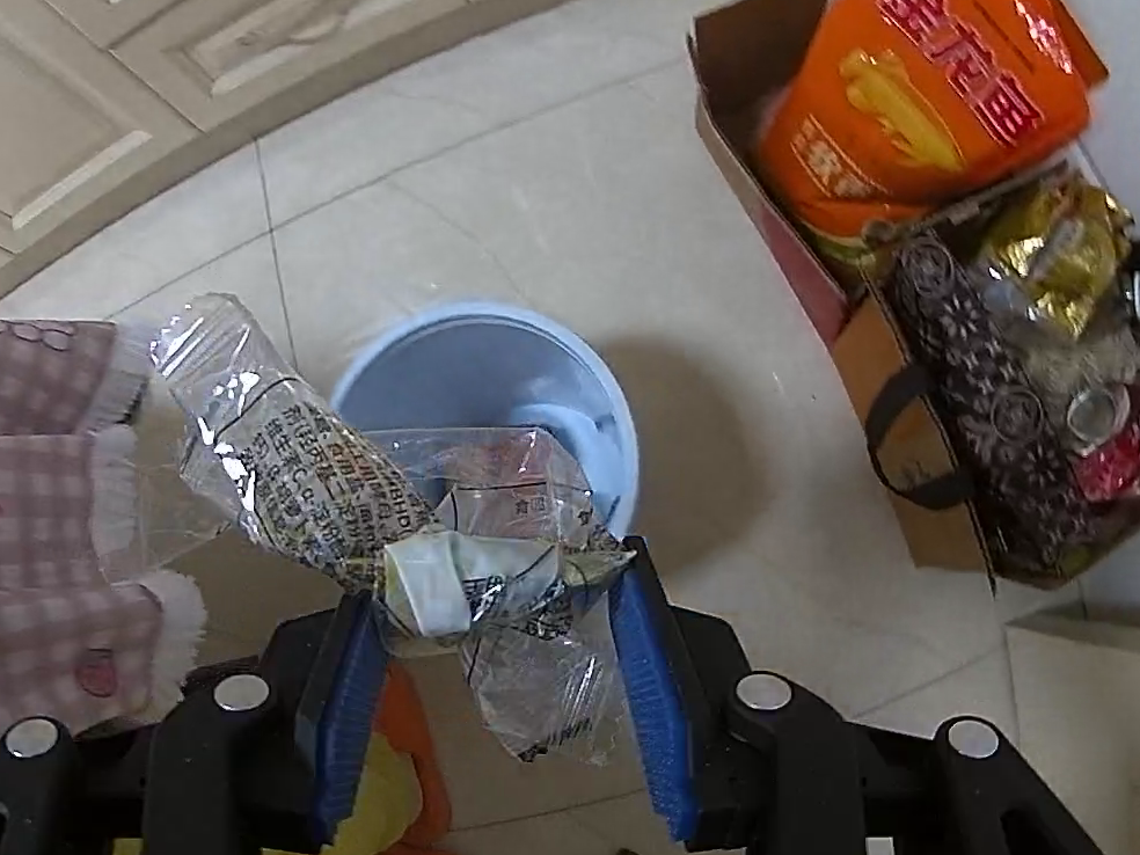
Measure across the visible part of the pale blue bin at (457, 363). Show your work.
Physical size ≈ 21.5 cm
Edge pixels: (376, 341), (637, 450)
Size in the image = sqrt((637 - 376)^2 + (450 - 341)^2) = 283 px
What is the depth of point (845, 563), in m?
0.667
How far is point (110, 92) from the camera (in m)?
0.758
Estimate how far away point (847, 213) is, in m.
0.610
